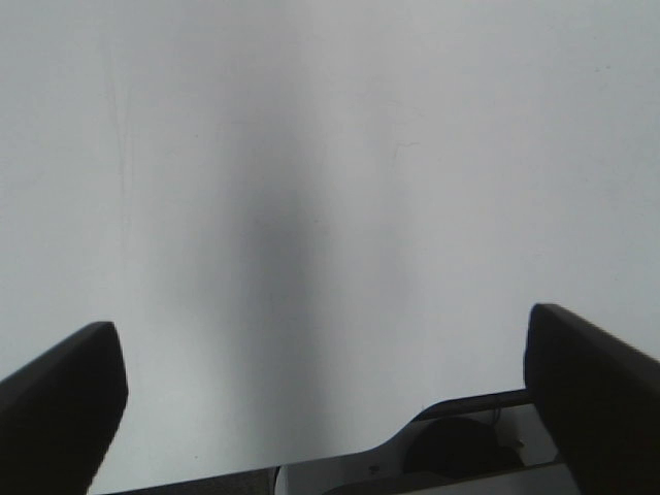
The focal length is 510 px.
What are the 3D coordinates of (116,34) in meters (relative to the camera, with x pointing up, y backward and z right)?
(0.115, -0.309, -0.128)

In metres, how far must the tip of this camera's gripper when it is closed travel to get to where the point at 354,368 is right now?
0.220

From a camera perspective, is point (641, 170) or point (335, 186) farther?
point (641, 170)

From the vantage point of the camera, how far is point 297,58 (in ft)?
1.089

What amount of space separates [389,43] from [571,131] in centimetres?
14.8

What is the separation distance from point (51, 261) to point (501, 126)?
30.3 centimetres

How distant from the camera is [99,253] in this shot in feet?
0.995

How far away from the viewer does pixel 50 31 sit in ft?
0.989

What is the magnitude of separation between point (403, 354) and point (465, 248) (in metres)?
0.084

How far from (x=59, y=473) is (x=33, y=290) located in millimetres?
235

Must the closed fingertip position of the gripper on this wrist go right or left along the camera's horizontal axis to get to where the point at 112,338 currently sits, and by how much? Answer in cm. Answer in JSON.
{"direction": "left", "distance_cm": 4.8}

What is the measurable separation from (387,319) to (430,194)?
0.090 metres

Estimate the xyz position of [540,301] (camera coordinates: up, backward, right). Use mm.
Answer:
(-54, -361, 150)

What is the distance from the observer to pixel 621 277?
375mm

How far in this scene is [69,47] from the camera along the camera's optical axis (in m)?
0.304

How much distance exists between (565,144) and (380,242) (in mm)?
157

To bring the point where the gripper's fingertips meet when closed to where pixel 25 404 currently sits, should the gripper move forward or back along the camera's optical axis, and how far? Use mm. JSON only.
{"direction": "back", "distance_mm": 37}

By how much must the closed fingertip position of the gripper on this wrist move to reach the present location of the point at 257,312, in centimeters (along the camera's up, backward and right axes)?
(-2.4, -20.0, -4.5)

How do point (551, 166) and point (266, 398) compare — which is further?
point (551, 166)

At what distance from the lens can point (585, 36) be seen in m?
0.377

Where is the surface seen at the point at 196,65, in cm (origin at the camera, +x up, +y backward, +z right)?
(9.9, -31.9, -8.2)

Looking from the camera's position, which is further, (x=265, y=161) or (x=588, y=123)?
(x=588, y=123)

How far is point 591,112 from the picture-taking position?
0.375 metres

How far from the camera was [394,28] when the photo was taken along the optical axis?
0.346 meters

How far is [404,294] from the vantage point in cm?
34.1
